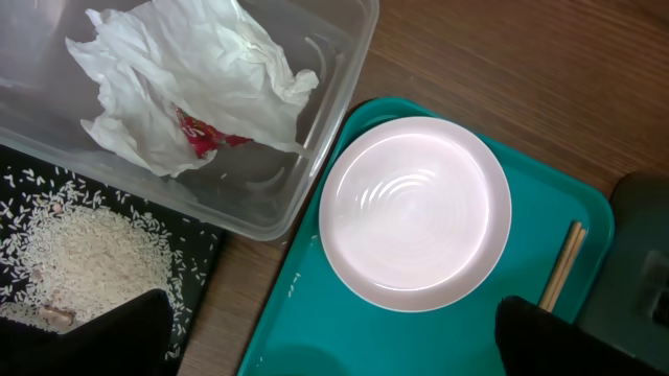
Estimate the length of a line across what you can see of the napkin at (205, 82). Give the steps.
Real size ≈ 16.5 cm
Edge pixels: (97, 98), (290, 70)
Size in the image = √((290 − 97)² + (98 − 70)²) = 195 px
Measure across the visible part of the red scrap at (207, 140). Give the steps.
Real size ≈ 2.5 cm
Edge pixels: (200, 157), (213, 128)
Size in the image = √((213 − 200)² + (157 − 128)²) = 32 px
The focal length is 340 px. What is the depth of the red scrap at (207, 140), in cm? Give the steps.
Depth = focal length × real size ÷ size in the image = 340 × 2.5 ÷ 32 = 26.6 cm
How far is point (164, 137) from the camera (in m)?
0.279
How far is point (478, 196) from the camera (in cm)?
33.4
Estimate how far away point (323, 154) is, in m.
0.227
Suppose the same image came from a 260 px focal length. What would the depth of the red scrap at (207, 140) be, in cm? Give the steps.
Depth = focal length × real size ÷ size in the image = 260 × 2.5 ÷ 32 = 20.3 cm
